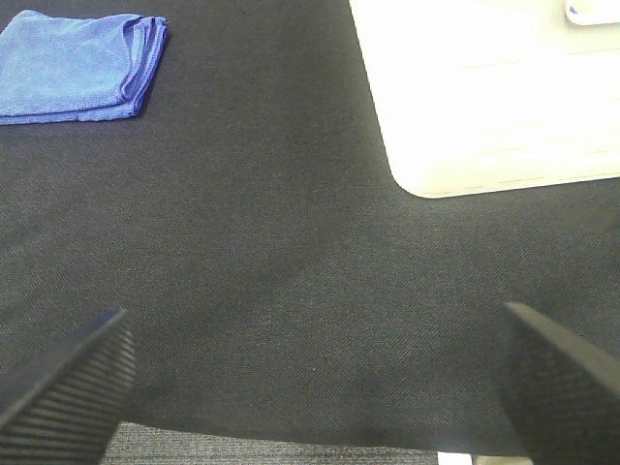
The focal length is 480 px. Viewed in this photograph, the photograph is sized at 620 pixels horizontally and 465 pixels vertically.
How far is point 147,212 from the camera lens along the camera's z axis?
0.41 meters

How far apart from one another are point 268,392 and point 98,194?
0.755 feet

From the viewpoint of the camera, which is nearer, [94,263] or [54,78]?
[94,263]

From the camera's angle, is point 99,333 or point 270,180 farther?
point 270,180

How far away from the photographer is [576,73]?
11.10 inches

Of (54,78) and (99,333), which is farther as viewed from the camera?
(54,78)

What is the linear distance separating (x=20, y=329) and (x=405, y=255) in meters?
0.29

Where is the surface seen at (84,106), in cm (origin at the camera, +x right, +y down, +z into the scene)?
(-21.7, -10.6, 47.0)

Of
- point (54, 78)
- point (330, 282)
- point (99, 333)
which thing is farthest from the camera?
point (54, 78)

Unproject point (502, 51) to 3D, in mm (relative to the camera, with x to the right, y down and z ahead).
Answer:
(104, -89, 265)

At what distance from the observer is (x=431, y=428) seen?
30.8 centimetres

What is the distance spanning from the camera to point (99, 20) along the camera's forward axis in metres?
0.53

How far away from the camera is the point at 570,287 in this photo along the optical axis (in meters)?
0.35

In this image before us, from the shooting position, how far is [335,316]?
0.35 metres

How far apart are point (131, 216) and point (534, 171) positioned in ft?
1.07

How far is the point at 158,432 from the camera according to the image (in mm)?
312

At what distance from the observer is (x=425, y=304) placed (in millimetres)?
354

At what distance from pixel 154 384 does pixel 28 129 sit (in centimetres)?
29.4

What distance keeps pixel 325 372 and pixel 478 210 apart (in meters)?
0.18

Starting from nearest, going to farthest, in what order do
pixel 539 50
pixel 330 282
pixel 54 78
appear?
pixel 539 50 < pixel 330 282 < pixel 54 78

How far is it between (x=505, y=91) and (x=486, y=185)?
0.361 ft

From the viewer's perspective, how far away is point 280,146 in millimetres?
448

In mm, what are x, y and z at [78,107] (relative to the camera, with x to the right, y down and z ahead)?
(-222, -105, 470)
